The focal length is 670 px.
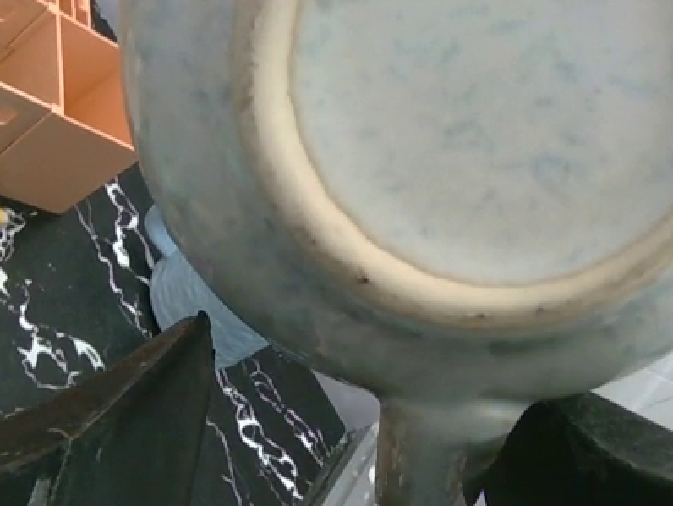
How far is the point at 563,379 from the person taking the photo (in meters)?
0.082

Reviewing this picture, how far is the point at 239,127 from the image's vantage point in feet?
0.227

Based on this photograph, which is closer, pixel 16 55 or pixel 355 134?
pixel 355 134

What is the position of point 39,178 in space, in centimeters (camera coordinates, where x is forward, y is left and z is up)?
(42.0, 18.8, 4.7)

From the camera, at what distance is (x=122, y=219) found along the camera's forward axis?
0.509m

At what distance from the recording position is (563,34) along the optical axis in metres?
0.063

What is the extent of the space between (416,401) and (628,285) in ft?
0.105

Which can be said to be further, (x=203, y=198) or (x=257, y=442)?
(x=257, y=442)

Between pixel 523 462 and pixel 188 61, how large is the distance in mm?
79

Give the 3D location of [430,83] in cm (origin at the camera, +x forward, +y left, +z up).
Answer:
(6.5, -0.9, 1.7)

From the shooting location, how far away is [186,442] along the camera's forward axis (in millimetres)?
134

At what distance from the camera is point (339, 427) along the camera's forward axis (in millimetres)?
639

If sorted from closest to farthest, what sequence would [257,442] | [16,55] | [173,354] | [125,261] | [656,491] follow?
[656,491], [173,354], [16,55], [125,261], [257,442]

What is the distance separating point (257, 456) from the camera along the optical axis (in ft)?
1.718

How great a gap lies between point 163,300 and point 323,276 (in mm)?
432

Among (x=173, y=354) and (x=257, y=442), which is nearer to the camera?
(x=173, y=354)

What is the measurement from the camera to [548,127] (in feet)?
0.215

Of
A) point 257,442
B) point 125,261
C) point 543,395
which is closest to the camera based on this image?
point 543,395

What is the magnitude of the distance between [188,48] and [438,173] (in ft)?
0.099

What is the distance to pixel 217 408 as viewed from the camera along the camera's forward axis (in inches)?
20.03

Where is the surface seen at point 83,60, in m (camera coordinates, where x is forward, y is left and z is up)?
(0.448, 0.171, 0.130)

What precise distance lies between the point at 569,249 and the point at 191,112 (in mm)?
43

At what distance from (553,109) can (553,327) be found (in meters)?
0.023
